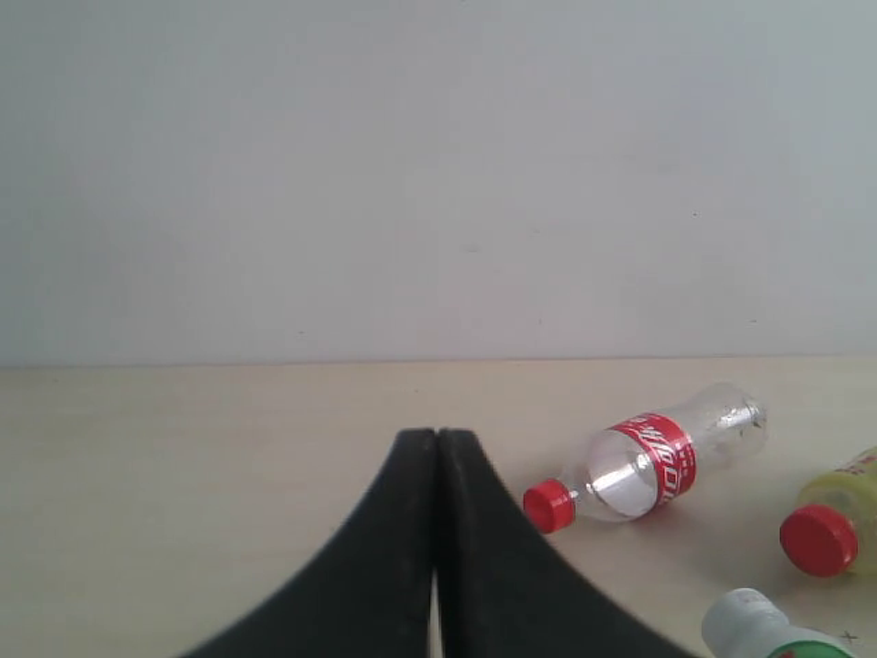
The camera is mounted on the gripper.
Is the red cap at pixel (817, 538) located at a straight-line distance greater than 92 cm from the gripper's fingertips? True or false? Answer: false
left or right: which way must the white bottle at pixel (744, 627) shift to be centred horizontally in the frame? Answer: left
